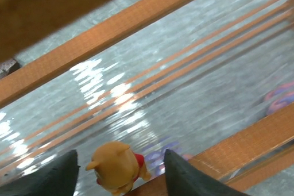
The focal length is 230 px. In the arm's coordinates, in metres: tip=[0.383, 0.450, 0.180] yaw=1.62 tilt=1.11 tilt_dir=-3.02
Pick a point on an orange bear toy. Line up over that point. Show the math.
Orange bear toy: pixel (116, 166)
Going straight down, the gripper lands at: (120, 155)
Gap right in the image ≈ 0.002 m
Gap up in the image ≈ -0.008 m
Image right, in the arm's axes = (cos(yaw), sin(yaw)) = (cos(1.62), sin(1.62)) = (-0.049, 0.999)
Image up, in the arm's axes = (-sin(yaw), cos(yaw)) = (-0.999, -0.049)
Move = gap right × image right + gap up × image up = 0.002 × (-0.049, 0.999) + (-0.008) × (-0.999, -0.049) = (0.008, 0.002) m
New position = tip + move = (0.383, 0.450) + (0.008, 0.002) = (0.391, 0.452) m
Length of the move = √(0.008² + 0.002²) = 0.008 m
Lined up before the move (within 0.02 m)? 0.008 < 0.02, so yes
